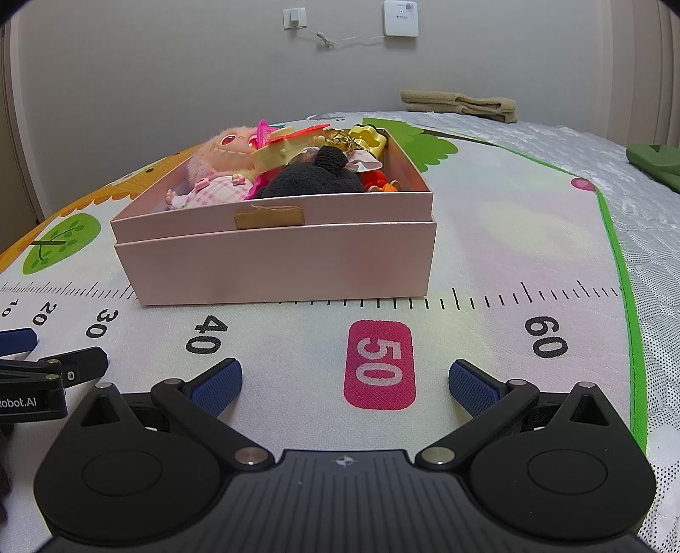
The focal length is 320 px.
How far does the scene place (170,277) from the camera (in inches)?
6.97

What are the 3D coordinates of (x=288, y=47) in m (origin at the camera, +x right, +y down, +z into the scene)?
(-0.213, -0.899, 0.920)

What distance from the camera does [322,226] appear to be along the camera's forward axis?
0.524 feet

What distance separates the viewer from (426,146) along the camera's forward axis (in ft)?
1.40

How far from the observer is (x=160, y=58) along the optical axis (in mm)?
857

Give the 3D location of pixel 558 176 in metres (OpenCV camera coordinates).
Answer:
(0.298, -0.155, 0.350)

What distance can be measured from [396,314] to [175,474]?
0.15 m

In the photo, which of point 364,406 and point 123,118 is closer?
point 364,406

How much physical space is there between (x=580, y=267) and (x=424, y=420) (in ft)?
0.59

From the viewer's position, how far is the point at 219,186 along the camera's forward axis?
205 millimetres

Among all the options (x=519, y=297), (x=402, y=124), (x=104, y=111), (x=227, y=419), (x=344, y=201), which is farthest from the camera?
(x=104, y=111)

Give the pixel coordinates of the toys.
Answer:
[272, 179]

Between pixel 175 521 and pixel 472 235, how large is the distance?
260 millimetres

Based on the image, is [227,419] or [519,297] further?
[519,297]

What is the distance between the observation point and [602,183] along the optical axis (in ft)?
1.38

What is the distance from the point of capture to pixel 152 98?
3.144 feet

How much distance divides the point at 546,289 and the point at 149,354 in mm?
257

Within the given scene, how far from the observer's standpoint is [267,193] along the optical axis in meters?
0.17

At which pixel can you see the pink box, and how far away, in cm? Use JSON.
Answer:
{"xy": [276, 264], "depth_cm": 17.3}
